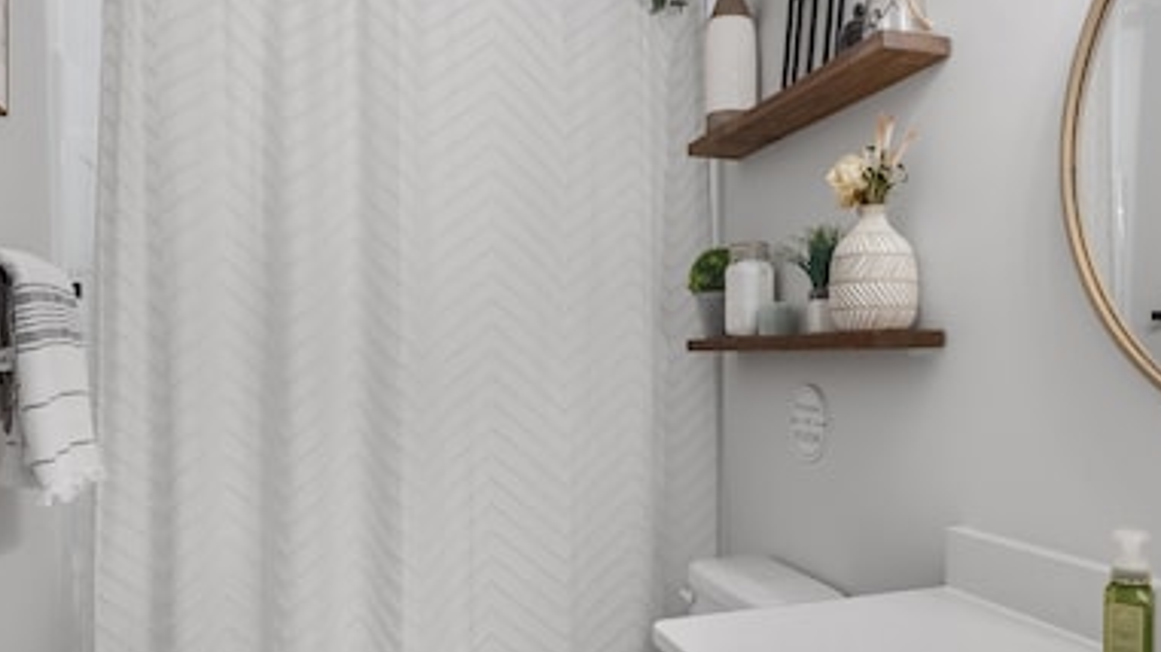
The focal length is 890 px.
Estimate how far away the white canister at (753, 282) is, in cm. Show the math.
Edges: (749, 241), (749, 336)
Real size ≈ 19.8 cm
Size in the image = 336 − 241 = 95 px
Distance from the camera = focal length × real size / size in the image = 890 × 19.8 / 95 = 185.5 cm
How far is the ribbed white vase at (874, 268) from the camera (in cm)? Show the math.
Edges: (876, 204), (876, 331)
Real size ≈ 20.9 cm
Size in the image = 331 − 204 = 127 px
Distance from the camera = focal length × real size / size in the image = 890 × 20.9 / 127 = 146.5 cm
